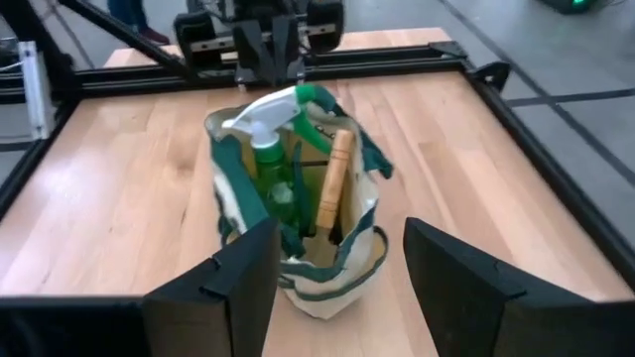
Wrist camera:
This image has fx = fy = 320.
1. Estimate the distance between the camera and the white-and-green spray bottle @ [266, 126].
[A] 29.1 centimetres [B] 12.0 centimetres [C] 18.7 centimetres
A
2. How far is the pale wooden tool handle @ [334, 183] from me, looking through this camera?
[A] 29.4 centimetres [B] 50.2 centimetres
A
3. Given the surface at [493, 234] and the surface at [409, 159], return the one farther from the camera.
[A] the surface at [409, 159] [B] the surface at [493, 234]
A
4. Need depth of the surface at [380, 190] from the camera.
[A] 42.6 centimetres [B] 19.7 centimetres [C] 92.1 centimetres [D] 199.0 centimetres
A
5. How far is the pale wooden tool handle @ [334, 183] from the white-and-green spray bottle @ [266, 126]?
[A] 8.1 centimetres [B] 2.3 centimetres [C] 3.5 centimetres [D] 5.3 centimetres
A
